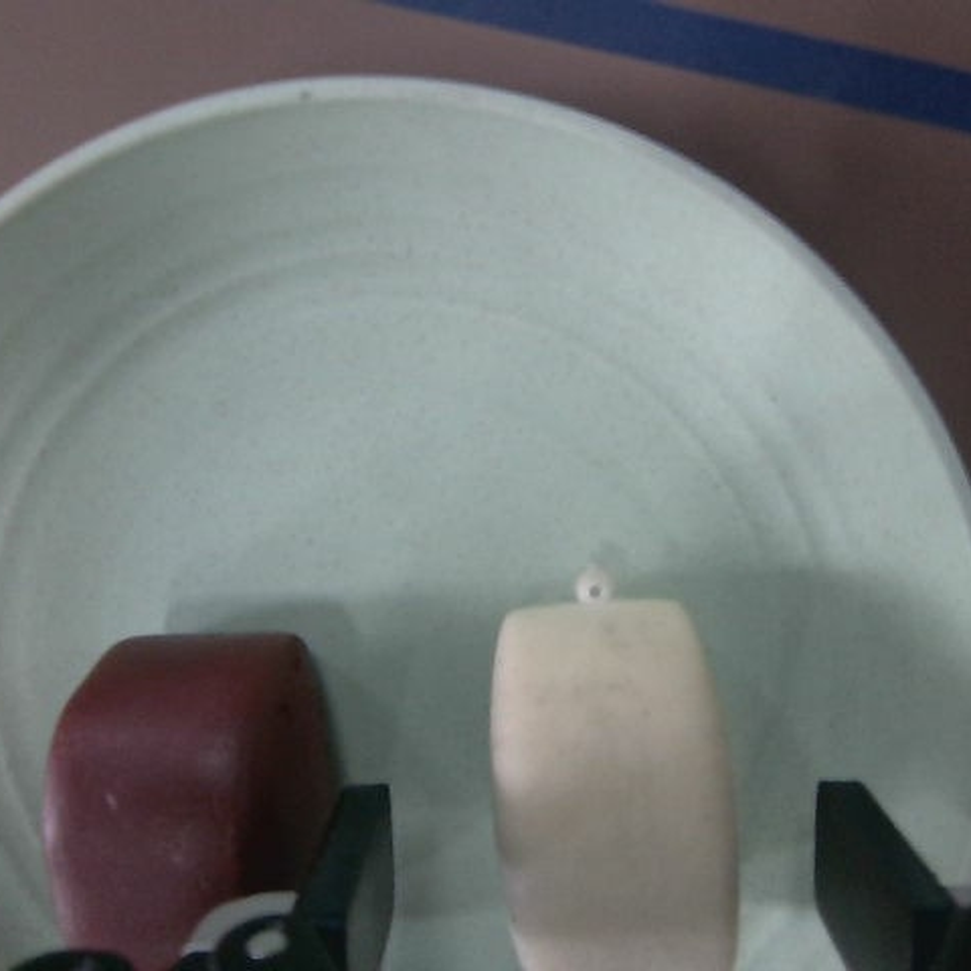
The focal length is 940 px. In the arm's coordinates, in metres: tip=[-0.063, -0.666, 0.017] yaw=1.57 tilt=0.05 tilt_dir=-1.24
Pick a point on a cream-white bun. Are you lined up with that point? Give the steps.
Cream-white bun: pixel (613, 789)
Spot straight below the gripper: (599, 824)
Offset right in the picture ~ 0.001 m
Offset up in the picture ~ 0.017 m
Picture right, in the arm's axes = (cos(yaw), sin(yaw)) = (cos(1.57), sin(1.57)) = (0.001, 1.000)
Picture up, in the arm's axes = (-sin(yaw), cos(yaw)) = (-1.000, 0.001)
Move = offset right * picture right + offset up * picture up = 0.001 * (0.001, 1.000) + 0.017 * (-1.000, 0.001) = (-0.017, 0.001) m
Goal = tip + move = (-0.063, -0.666) + (-0.017, 0.001) = (-0.080, -0.665) m
Length of the move = sqrt((-0.017)**2 + 0.001**2) = 0.017 m
Lined up (within 0.02 m)? 0.017 < 0.02, so yes
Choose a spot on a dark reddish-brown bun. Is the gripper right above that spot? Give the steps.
Dark reddish-brown bun: pixel (191, 779)
Spot straight below the gripper: (599, 824)
Offset right in the picture ~ -0.061 m
Offset up in the picture ~ 0.017 m
Picture right, in the arm's axes = (cos(yaw), sin(yaw)) = (cos(1.57), sin(1.57)) = (0.001, 1.000)
Picture up, in the arm's axes = (-sin(yaw), cos(yaw)) = (-1.000, 0.001)
Move = offset right * picture right + offset up * picture up = -0.061 * (0.001, 1.000) + 0.017 * (-1.000, 0.001) = (-0.017, -0.061) m
Goal = tip + move = (-0.063, -0.666) + (-0.017, -0.061) = (-0.080, -0.727) m
Length of the move = sqrt((-0.017)**2 + (-0.061)**2) = 0.063 m
Lined up (within 0.02 m)? 0.063 >= 0.02, so no
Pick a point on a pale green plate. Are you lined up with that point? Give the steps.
Pale green plate: pixel (379, 367)
Spot straight below the gripper: (599, 824)
Offset right in the picture ~ -0.038 m
Offset up in the picture ~ 0.078 m
Picture right, in the arm's axes = (cos(yaw), sin(yaw)) = (cos(1.57), sin(1.57)) = (0.001, 1.000)
Picture up, in the arm's axes = (-sin(yaw), cos(yaw)) = (-1.000, 0.001)
Move = offset right * picture right + offset up * picture up = -0.038 * (0.001, 1.000) + 0.078 * (-1.000, 0.001) = (-0.078, -0.038) m
Goal = tip + move = (-0.063, -0.666) + (-0.078, -0.038) = (-0.141, -0.704) m
Length of the move = sqrt((-0.078)**2 + (-0.038)**2) = 0.087 m
Lined up (within 0.02 m)? 0.087 >= 0.02, so no
